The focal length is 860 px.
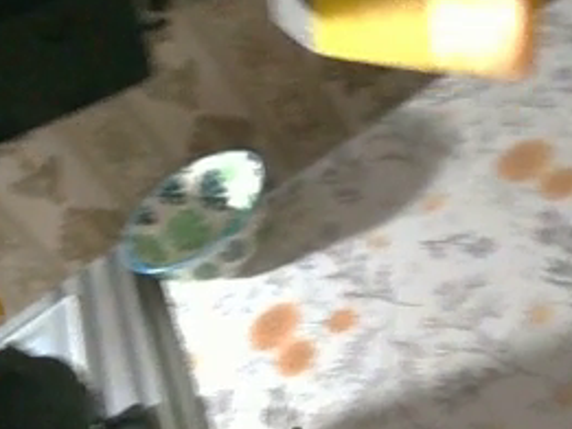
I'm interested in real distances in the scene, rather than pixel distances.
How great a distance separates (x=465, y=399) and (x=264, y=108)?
372 mm

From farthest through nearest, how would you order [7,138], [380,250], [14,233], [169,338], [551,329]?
[14,233] > [169,338] > [380,250] > [551,329] > [7,138]

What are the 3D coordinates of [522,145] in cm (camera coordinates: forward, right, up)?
(59.0, 16.2, 4.7)

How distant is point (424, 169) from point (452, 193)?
0.043 meters

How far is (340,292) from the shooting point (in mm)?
580

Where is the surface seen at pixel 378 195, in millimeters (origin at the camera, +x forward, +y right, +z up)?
(634, 68, 13)

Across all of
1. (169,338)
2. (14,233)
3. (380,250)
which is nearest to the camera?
(380,250)

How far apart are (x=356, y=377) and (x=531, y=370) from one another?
0.361ft

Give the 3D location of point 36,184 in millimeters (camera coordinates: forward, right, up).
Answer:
(732, -212, 24)

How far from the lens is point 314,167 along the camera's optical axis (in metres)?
0.703

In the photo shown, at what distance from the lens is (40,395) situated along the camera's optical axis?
44.1 centimetres

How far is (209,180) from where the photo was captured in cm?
69.0

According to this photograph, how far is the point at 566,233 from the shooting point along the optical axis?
0.513m

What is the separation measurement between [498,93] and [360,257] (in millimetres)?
170

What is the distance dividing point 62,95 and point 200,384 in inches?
17.51

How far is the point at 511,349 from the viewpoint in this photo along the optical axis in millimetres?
471

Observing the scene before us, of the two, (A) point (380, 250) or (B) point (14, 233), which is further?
(B) point (14, 233)

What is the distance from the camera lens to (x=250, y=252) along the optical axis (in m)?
0.643

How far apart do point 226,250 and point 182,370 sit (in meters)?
0.092

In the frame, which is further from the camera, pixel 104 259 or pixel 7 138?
pixel 104 259

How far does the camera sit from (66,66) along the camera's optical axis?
16.4 cm

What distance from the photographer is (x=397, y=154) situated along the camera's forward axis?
0.657m
